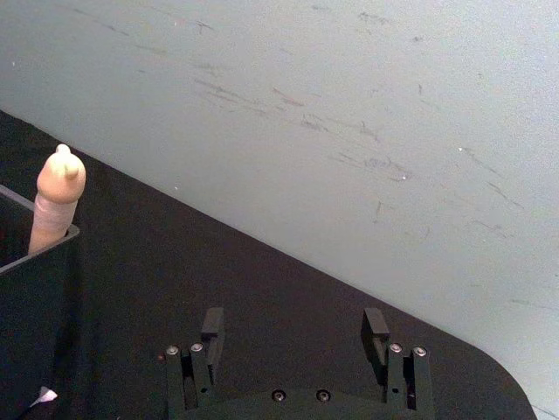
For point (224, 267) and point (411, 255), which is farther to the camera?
point (411, 255)

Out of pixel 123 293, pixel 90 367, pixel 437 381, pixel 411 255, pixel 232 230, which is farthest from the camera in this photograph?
pixel 232 230

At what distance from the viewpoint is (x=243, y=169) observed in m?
0.434

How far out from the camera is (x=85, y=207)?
0.380 metres

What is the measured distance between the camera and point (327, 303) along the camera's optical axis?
15.04 inches

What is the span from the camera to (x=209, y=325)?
0.489 ft

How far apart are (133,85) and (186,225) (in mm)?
194

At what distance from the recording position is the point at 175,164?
0.461 metres

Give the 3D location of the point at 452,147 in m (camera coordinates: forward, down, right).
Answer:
(0.355, -0.065, 0.181)

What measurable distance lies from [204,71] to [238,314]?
0.279 metres

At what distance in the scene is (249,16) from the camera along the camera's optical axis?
1.215 ft

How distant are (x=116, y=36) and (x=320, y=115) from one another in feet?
0.895

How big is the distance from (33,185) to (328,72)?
0.350 meters

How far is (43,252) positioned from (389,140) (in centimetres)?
33.0

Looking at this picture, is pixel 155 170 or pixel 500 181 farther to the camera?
pixel 155 170

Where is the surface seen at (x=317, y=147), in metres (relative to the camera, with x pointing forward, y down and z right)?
(0.398, -0.073, 0.046)

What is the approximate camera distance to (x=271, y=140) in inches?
16.19

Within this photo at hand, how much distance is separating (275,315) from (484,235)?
0.803 ft

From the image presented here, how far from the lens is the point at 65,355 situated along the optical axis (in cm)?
24.4

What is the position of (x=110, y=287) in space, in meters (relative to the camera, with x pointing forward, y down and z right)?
(0.305, 0.069, -0.149)

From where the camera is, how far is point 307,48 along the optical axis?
0.364 metres

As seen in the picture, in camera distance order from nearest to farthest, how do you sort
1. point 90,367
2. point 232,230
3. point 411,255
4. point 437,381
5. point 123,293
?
point 90,367
point 123,293
point 437,381
point 411,255
point 232,230

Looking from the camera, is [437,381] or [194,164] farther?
[194,164]
